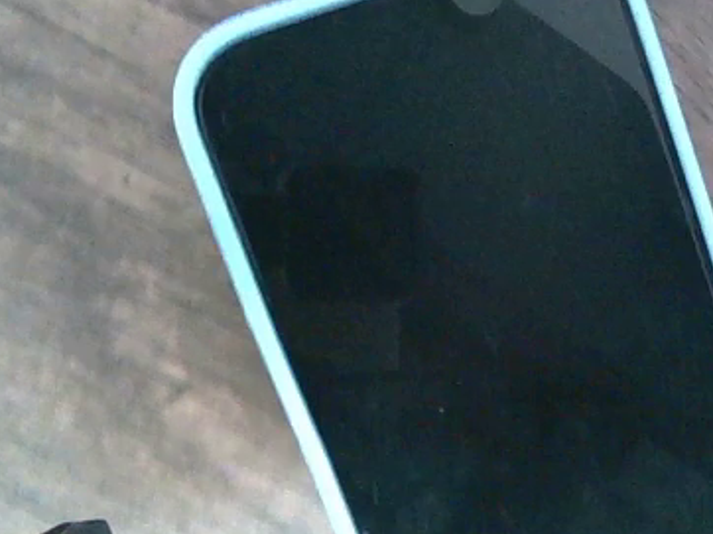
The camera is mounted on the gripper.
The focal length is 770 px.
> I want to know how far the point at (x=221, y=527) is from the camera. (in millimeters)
Approximately 134 mm.
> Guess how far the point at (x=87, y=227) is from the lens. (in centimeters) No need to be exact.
That's 13 cm.
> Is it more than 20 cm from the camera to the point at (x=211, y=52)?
No
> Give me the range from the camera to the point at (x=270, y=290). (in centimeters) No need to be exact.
I'd say 12 cm.
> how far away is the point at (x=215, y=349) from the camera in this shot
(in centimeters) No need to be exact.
It's 13 cm away.
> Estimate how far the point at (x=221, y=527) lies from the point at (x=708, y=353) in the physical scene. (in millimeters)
About 87 mm apart.
